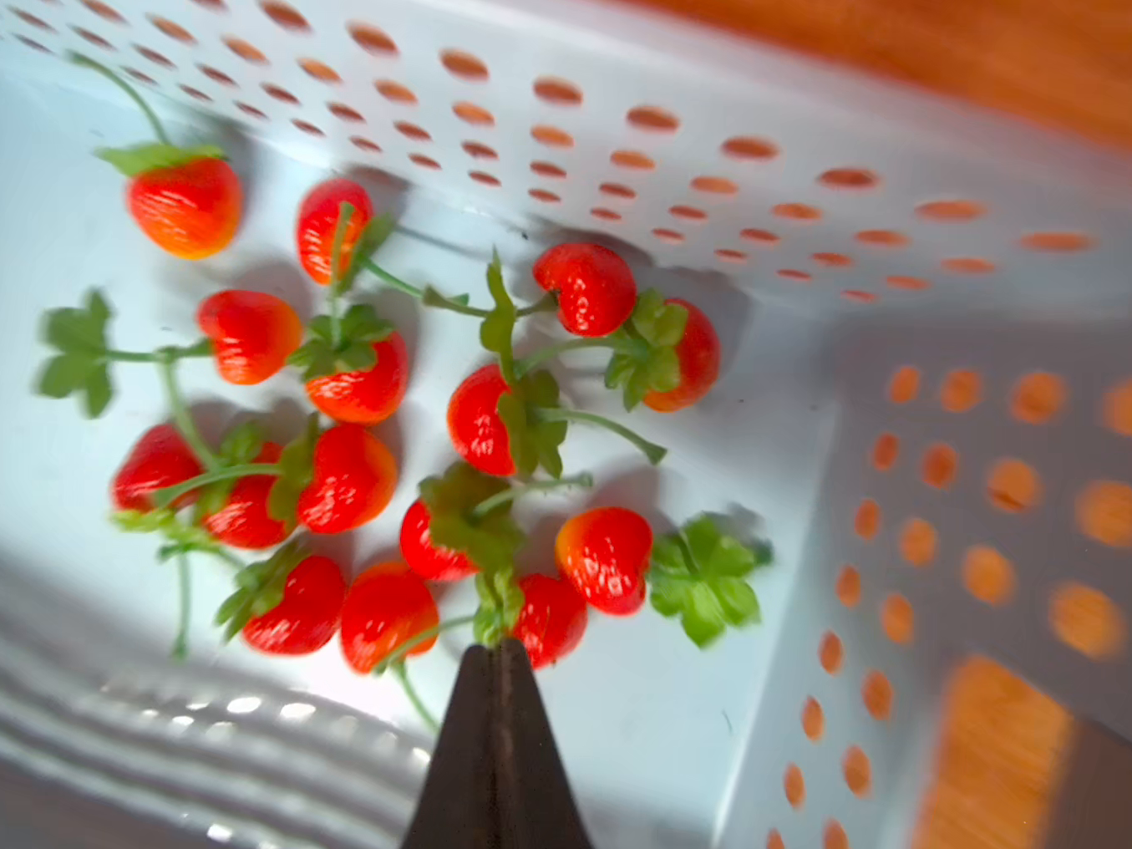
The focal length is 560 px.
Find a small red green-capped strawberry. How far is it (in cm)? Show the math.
Position in the image: (248, 322)
Edges: (235, 290), (271, 375)
Span in pixels = √((271 − 235)² + (375 − 290)²) = 92 px
Real span ≈ 2.3 cm
Distance from the camera = focal length × real span / span in pixels = 560 × 2.3 / 92 = 14.0 cm
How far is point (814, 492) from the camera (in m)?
0.146
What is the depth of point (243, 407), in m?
0.160
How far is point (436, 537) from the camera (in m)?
0.134
